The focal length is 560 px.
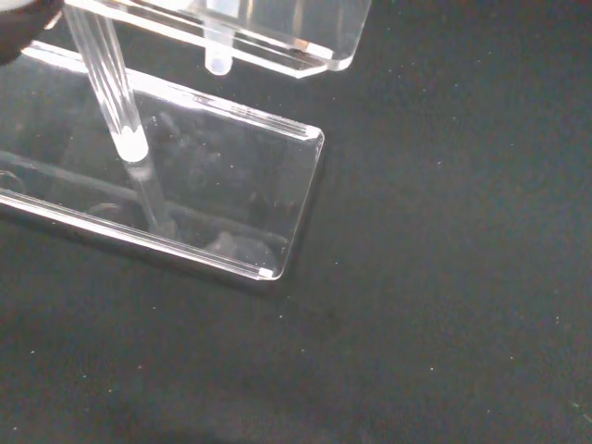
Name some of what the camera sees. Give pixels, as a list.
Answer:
- clear stand [231, 184]

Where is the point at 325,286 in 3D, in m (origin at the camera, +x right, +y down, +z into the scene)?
(0.014, 0.034, 0.304)

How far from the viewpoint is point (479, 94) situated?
359mm

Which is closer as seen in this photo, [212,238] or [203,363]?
[203,363]

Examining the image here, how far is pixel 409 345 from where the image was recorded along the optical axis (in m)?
0.30

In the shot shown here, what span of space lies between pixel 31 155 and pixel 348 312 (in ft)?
0.63

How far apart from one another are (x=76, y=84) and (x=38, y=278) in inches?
4.57

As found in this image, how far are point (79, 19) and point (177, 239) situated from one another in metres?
0.13

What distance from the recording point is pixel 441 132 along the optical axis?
347 millimetres

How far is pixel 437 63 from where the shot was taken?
1.196ft

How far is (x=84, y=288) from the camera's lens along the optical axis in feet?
0.95

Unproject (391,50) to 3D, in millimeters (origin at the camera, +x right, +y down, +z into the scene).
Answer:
(60, -111, 365)

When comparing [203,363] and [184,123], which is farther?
[184,123]

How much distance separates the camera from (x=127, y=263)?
0.976ft

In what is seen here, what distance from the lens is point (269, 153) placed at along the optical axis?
327 mm

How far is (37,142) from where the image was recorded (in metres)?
0.32

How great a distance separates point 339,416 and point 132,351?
10.7 cm

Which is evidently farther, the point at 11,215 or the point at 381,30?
the point at 381,30
